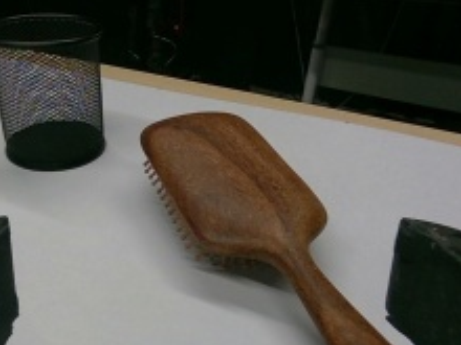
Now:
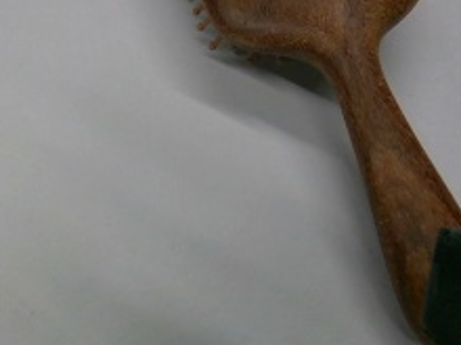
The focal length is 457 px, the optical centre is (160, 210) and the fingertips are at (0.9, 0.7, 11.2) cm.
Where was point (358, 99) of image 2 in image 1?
[303, 279]
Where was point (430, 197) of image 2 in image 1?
[368, 336]
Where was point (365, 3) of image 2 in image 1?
[293, 223]
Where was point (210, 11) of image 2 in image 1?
[194, 232]
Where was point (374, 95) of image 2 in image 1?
[312, 275]
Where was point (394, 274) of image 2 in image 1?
out of view
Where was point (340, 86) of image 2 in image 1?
[289, 273]
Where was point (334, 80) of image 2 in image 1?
[284, 270]
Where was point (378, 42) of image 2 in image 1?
[307, 245]
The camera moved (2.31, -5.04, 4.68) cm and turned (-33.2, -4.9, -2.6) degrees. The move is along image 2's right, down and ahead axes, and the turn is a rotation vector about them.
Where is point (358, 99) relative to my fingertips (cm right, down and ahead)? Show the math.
Match in image 1: (303, 279)
Lens distortion: small
Corrected for the turn = (303, 279) rotated by (33.2, 4.9, 2.6) degrees = (365, 7)
Disparity in y = 7 - 99 = -92 px
Pixels from centre = 7 - 210 = -203 px
Depth = (focal length * move down - pixels from centre * move ahead) / disparity = (457 * (-5.04) - (-203) * 4.68) / (-92) = (-2303.28 - (-950.04)) / (-92) = -1353.24 / (-92) = 14.7 cm
Right of the camera = (x - centre x) * depth / focal length = (358 - 160) * 14.7 / 457 = 6.4 cm
Down from the camera = (y - centre y) * depth / focal length = (99 - 210) * 14.7 / 457 = -3.6 cm
From the fingertips = (right, down, depth) - fingertips = (6.4, -3.6, 14.7) - (0.9, 0.7, 11.2) = (5.5, -4.3, 3.5) cm
If I closed now, would that point be between the fingertips? no
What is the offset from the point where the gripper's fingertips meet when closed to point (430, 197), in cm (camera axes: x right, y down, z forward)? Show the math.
Match in image 1: (368, 336)
Lens distortion: small
Corrected for the turn = (368, 336) rotated by (33.2, 4.9, 2.6) degrees = (419, 74)
Disparity in y = 74 - 197 = -123 px
Pixels from centre = 74 - 210 = -136 px
Depth = (focal length * move down - pixels from centre * move ahead) / disparity = (457 * (-5.04) - (-136) * 4.68) / (-123) = (-2303.28 - (-636.48)) / (-123) = -1666.8 / (-123) = 13.6 cm
Right of the camera = (x - centre x) * depth / focal length = (430 - 160) * 13.6 / 457 = 8.0 cm
Down from the camera = (y - centre y) * depth / focal length = (197 - 210) * 13.6 / 457 = -0.4 cm
From the fingertips = (right, down, depth) - fingertips = (8.0, -0.4, 13.6) - (0.9, 0.7, 11.2) = (7.1, -1.1, 2.4) cm
If I closed now, would that point be between the fingertips? no
